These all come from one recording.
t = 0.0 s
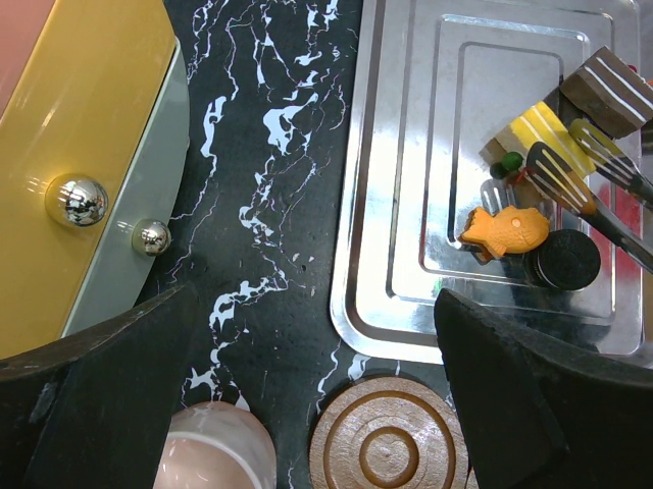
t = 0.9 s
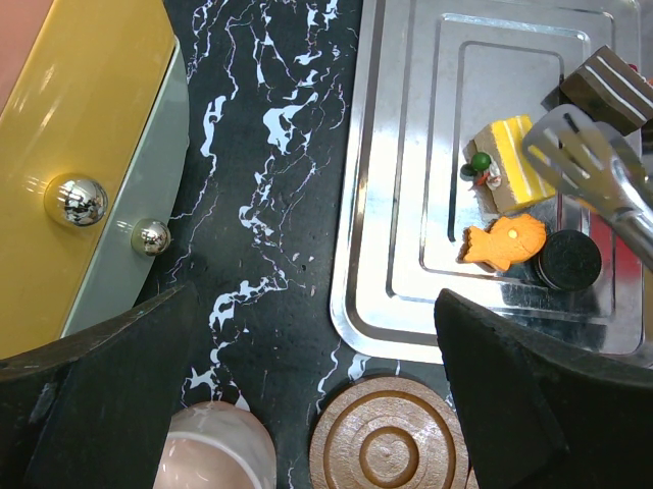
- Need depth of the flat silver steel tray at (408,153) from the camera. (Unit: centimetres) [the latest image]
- That's 31.2 centimetres.
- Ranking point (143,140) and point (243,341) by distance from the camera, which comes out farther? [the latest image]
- Point (243,341) is farther.
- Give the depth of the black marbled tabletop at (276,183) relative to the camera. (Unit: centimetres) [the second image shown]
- It's roughly 30.8 centimetres from the lens.
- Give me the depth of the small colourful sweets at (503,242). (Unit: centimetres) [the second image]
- Looks like 29.0 centimetres.
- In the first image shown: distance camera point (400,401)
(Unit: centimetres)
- Close to 27.5 centimetres.
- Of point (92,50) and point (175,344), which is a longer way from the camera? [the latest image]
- It's point (92,50).
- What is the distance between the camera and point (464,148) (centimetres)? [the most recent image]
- Somewhere near 31.5 centimetres.
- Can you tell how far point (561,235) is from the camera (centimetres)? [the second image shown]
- I'd say 29.2 centimetres.
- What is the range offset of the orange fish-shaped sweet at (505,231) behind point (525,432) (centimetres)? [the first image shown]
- About 20.9 centimetres further away.
